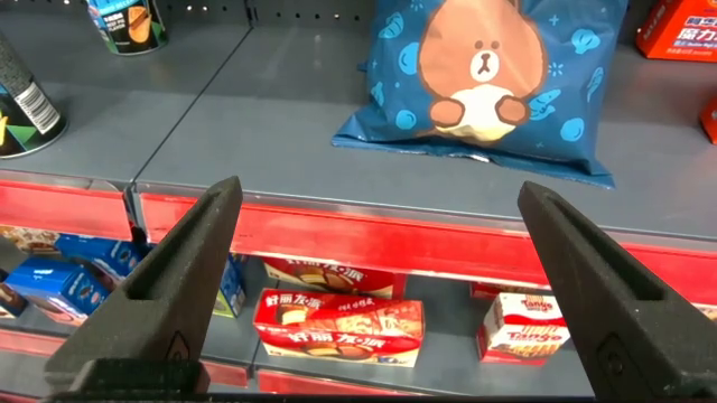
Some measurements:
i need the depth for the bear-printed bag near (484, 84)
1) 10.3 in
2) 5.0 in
1
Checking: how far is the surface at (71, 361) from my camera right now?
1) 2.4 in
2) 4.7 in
1
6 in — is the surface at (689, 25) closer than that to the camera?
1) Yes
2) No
2
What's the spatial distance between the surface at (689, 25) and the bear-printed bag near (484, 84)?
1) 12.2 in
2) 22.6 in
1
